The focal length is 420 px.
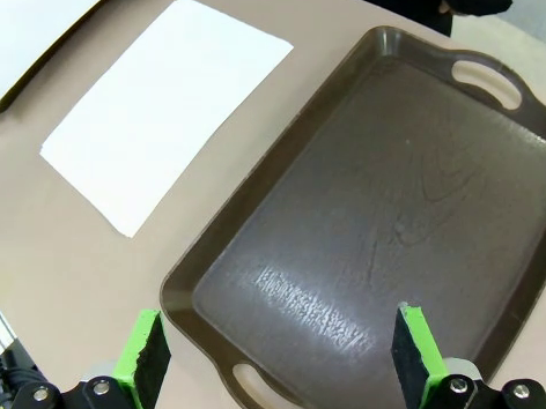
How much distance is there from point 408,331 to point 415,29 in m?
0.437

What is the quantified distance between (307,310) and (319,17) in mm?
354

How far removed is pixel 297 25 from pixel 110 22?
0.303 meters

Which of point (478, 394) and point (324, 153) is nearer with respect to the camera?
point (478, 394)

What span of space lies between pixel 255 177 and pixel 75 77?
34.4 cm

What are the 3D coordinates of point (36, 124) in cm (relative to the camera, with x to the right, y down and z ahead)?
(-34.2, -11.3, 52.9)

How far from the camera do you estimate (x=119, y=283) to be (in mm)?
416

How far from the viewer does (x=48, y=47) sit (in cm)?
53.1

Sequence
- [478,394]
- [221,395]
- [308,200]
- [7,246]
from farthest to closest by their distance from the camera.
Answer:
[7,246], [308,200], [221,395], [478,394]

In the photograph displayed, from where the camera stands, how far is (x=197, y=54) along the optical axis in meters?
0.506

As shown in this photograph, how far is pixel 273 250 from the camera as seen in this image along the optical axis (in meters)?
0.390

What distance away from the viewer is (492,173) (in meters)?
0.371

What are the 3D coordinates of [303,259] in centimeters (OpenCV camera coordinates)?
(2.8, 5.1, 38.1)

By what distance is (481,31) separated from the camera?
57.84 inches

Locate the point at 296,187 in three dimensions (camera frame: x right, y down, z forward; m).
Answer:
(0.023, -0.016, 0.407)

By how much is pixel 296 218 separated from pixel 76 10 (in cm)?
45.8

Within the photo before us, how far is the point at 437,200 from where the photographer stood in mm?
374

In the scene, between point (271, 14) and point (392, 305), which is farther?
point (271, 14)

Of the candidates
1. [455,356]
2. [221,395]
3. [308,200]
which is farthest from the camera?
[308,200]

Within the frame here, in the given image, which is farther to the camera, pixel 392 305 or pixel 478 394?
pixel 392 305

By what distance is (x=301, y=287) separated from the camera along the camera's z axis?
0.372 metres

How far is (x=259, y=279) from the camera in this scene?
0.383m

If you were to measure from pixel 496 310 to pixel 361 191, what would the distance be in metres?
0.170
